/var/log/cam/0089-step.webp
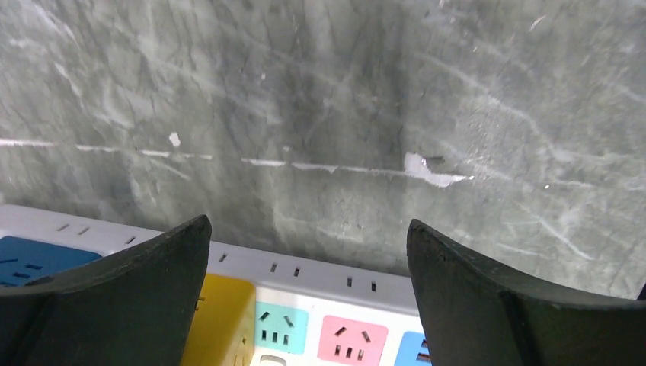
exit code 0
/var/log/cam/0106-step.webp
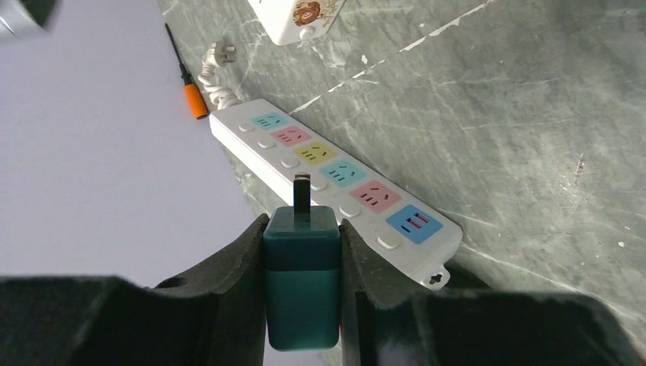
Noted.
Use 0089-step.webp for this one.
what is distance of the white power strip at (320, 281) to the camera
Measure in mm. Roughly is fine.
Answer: Close to 177 mm.
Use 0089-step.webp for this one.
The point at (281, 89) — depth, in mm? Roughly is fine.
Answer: Around 157 mm.
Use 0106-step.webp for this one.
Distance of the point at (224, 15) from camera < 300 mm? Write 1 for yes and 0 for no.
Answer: 0
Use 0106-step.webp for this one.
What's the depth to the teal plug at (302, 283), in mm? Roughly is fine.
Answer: Its depth is about 112 mm.
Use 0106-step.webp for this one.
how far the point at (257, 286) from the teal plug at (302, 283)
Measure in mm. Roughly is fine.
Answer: 23 mm or so.
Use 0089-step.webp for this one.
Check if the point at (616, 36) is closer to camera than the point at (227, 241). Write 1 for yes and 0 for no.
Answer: 1
